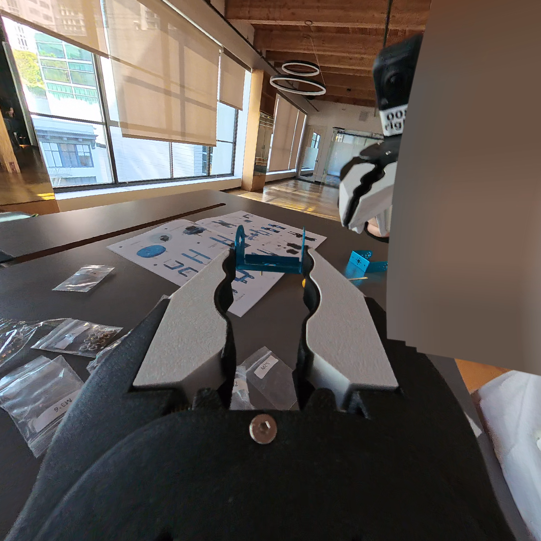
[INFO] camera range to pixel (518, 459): 18 centimetres
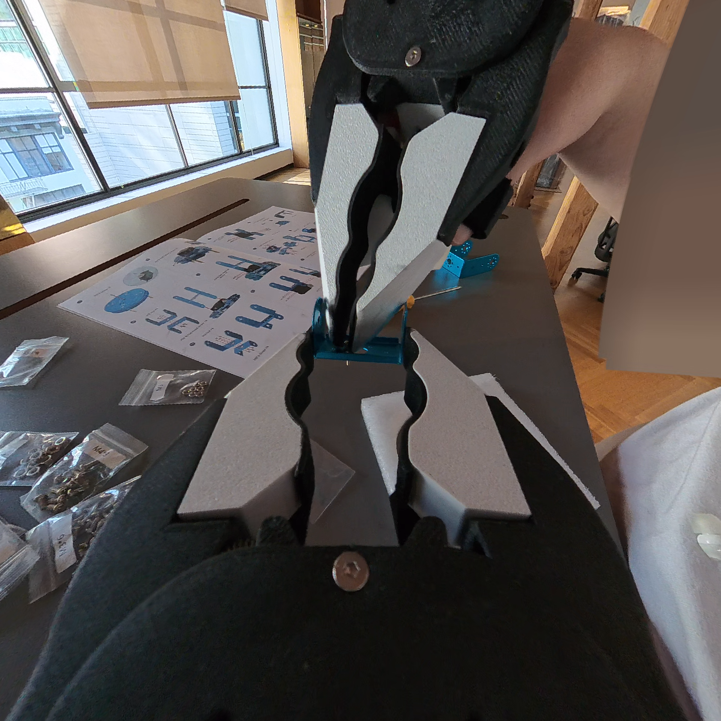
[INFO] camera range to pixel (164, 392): 25 centimetres
